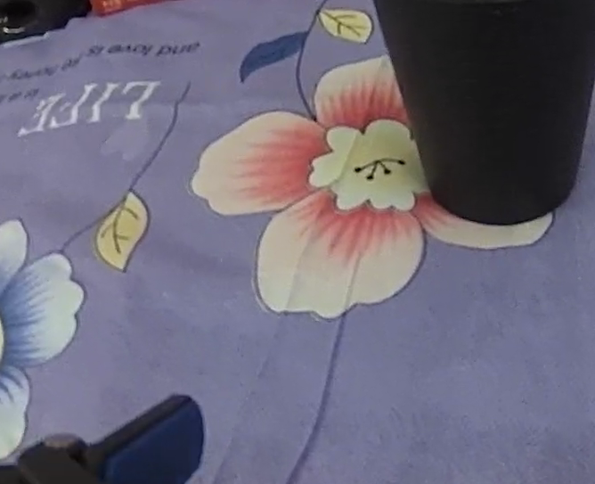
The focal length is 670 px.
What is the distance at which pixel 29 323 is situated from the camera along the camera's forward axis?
26.9cm

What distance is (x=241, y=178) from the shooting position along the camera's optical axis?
0.303 m

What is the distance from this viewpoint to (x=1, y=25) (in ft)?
1.753

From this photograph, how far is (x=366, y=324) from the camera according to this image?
0.743 ft

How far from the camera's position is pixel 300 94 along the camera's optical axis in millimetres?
340

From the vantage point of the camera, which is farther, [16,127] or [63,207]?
[16,127]

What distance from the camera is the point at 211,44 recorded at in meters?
0.409

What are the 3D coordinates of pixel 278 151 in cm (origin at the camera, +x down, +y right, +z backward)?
(-4.3, -0.9, -31.1)

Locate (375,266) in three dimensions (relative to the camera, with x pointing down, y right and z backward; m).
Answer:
(0.009, 0.029, -0.244)

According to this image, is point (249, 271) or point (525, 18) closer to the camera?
point (525, 18)

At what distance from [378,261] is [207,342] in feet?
0.229

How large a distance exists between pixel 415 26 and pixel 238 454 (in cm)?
14.4

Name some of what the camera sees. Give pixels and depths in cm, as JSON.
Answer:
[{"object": "black cup", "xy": [490, 42], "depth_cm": 18.7}]

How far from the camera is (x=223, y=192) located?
0.298 m

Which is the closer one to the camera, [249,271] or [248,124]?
[249,271]

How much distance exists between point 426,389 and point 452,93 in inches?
3.80

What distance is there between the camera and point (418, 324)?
0.221 meters

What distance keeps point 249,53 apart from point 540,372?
26.6cm
